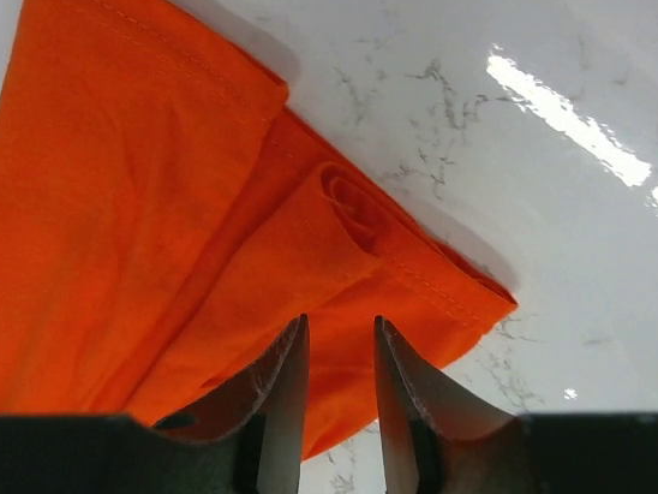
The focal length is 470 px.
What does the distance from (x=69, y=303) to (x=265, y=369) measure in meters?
0.17

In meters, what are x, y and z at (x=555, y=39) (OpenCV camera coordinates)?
(0.070, -0.064, 0.143)

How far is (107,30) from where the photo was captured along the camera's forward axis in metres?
0.17

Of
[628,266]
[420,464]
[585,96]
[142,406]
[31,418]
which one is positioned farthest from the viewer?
[142,406]

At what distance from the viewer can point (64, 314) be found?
0.754ft

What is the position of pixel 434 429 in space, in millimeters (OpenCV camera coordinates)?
(15, 26, 65)

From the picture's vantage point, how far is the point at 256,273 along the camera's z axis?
18.9cm

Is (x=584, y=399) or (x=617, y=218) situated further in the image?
(x=584, y=399)

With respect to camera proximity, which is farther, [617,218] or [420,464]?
[617,218]

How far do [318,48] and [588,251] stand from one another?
0.12 m

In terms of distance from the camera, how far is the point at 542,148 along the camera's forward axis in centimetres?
15.8

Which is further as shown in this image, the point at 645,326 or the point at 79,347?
the point at 79,347

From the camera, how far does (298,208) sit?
0.17 m

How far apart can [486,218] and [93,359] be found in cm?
20.4

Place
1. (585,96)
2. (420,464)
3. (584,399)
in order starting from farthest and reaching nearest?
1. (584,399)
2. (585,96)
3. (420,464)

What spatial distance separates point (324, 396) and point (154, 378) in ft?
0.28

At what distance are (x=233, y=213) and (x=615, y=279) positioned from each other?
0.15m

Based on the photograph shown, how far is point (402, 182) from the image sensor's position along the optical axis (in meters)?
0.17

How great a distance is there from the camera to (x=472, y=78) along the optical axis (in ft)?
0.50

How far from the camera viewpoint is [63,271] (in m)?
0.22

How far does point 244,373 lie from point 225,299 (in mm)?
103

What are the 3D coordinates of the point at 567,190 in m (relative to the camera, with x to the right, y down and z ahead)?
(0.084, -0.020, 0.162)

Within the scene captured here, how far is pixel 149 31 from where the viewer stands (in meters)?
0.16
